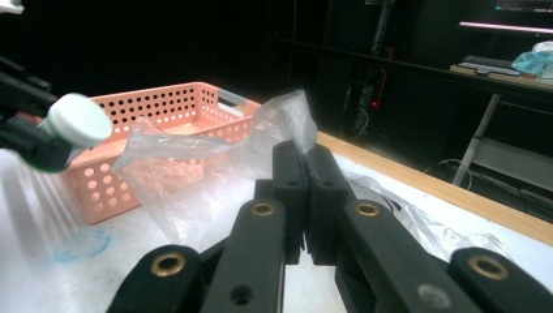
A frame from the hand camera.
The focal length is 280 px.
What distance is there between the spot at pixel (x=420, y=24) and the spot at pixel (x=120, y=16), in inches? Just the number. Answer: 64.9
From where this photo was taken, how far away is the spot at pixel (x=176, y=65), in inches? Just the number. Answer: 52.3
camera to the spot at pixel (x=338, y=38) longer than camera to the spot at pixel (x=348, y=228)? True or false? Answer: true
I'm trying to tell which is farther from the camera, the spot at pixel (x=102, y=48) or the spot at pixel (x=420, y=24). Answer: spot at pixel (x=420, y=24)
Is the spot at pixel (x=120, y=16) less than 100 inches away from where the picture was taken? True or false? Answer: true
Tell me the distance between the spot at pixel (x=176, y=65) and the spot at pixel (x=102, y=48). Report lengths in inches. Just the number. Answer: 13.1
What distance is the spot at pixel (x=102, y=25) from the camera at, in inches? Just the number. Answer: 40.4
